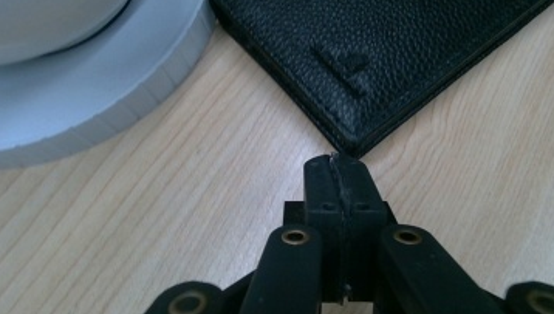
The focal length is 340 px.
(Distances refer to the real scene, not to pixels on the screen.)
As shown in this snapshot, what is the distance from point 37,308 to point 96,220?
0.034 m

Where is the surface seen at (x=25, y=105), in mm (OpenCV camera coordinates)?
(-98, -20, 138)

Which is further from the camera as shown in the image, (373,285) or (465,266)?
(465,266)

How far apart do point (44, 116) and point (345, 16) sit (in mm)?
124

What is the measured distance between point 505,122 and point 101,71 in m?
0.161

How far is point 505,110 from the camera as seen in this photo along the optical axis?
126 mm

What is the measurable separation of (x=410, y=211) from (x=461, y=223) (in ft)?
0.059

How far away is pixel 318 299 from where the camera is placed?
5.6 cm

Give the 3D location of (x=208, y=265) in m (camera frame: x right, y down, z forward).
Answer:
(-0.024, 0.038, 0.119)

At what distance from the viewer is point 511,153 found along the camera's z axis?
0.394ft

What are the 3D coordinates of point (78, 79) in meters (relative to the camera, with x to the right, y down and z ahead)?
(-0.080, -0.031, 0.140)

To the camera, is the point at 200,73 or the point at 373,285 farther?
the point at 200,73

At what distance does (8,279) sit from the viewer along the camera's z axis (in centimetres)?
12.6

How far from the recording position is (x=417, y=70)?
12.1cm

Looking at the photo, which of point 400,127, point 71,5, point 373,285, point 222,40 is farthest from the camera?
point 222,40

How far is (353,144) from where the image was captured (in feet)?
0.379

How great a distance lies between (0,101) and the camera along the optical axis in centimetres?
13.9

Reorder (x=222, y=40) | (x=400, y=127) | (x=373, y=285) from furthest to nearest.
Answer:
(x=222, y=40) → (x=400, y=127) → (x=373, y=285)

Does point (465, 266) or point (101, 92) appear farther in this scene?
point (101, 92)

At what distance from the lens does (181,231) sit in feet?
0.408

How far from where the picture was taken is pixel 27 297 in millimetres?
123

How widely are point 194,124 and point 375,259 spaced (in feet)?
0.305

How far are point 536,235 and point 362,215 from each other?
78mm
